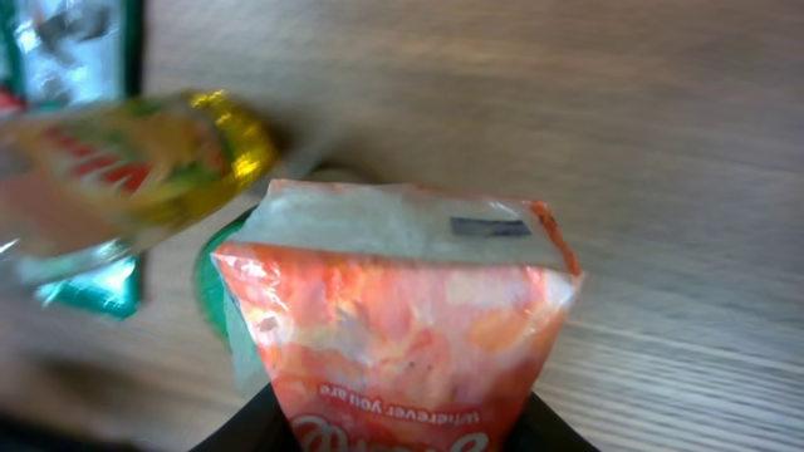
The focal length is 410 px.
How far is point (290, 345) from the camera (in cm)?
6.2
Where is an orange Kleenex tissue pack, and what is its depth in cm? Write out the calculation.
Pixel: (403, 284)
Endpoints: (243, 314), (561, 325)
Span in pixels = √((561 − 243)² + (325 − 314)²) = 318 px
Actual span ≈ 4.6 cm
Distance = focal length × actual span / span in pixels = 410 × 4.6 / 318 = 5.9 cm
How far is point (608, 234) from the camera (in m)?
0.200
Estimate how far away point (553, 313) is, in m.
0.056
